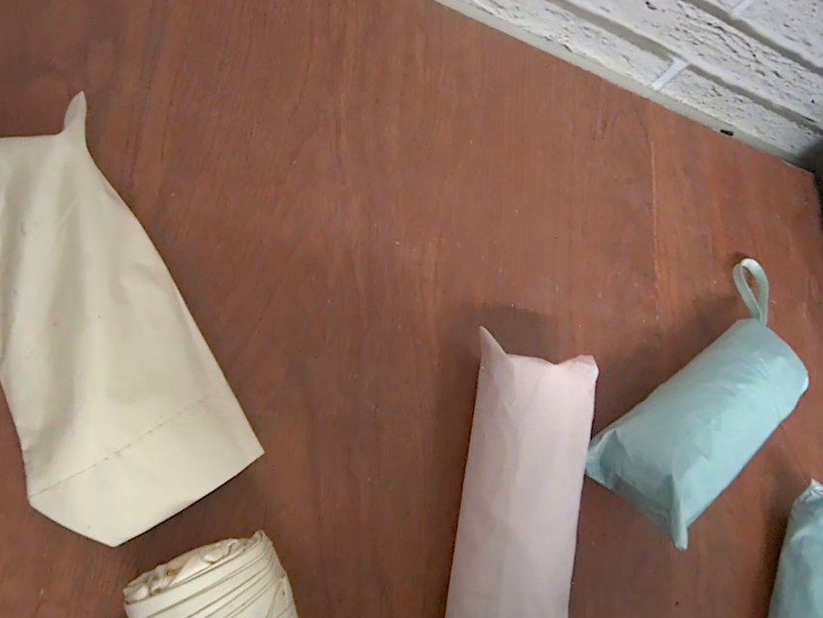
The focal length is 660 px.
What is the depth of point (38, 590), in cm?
26.6
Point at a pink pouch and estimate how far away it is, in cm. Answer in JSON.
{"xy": [515, 514], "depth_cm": 32.6}
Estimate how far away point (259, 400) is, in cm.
32.4
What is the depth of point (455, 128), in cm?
42.3
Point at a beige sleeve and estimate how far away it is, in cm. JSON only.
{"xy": [86, 333], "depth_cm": 26.5}
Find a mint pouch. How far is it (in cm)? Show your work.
Position in the image: (705, 421)
Edges: (677, 372), (764, 442)
Apparent size = √((764 - 677)² + (442 - 372)²) = 112 px
True size ≈ 6.6 cm
Distance from the camera = focal length × true size / apparent size = 660 × 6.6 / 112 = 38.9 cm
